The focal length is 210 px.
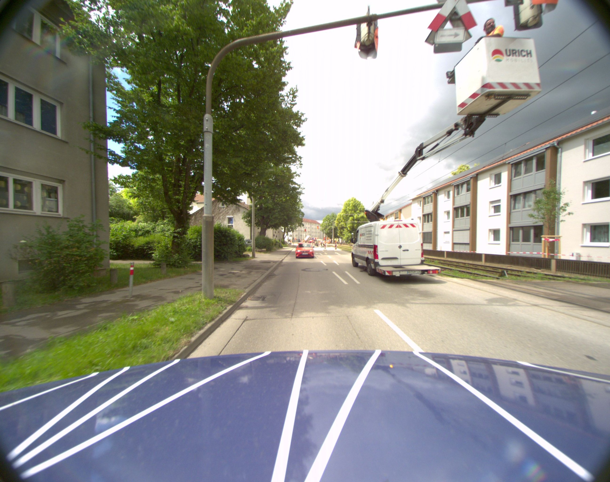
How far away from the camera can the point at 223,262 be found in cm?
1486

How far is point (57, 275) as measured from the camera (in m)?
5.23

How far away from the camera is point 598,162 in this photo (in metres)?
12.6

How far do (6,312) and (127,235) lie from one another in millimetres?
12749

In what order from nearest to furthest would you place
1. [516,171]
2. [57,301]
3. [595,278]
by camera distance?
[57,301] → [595,278] → [516,171]

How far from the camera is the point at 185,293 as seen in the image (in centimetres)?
639

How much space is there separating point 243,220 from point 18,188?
27247 mm

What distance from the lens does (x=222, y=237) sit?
48.2ft

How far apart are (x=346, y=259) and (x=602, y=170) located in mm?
15998

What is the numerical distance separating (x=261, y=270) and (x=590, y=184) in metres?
20.7

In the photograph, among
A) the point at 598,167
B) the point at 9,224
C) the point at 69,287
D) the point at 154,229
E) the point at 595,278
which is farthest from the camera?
the point at 154,229

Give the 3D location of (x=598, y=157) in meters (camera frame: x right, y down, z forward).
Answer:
(17.50, -5.14, 12.83)

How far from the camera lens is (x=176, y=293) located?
21.2ft

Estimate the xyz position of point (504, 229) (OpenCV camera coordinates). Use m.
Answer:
(17.44, -1.25, 18.84)

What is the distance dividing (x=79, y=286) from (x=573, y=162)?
82.6 ft

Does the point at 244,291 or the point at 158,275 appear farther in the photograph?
the point at 158,275

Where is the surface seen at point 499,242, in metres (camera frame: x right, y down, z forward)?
(17.76, -0.10, 19.69)

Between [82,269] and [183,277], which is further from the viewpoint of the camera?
[183,277]

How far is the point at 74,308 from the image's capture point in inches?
194

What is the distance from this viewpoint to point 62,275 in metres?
5.50

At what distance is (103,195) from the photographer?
8453 millimetres

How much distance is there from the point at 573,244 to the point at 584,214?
6.28ft

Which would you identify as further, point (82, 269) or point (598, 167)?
point (598, 167)
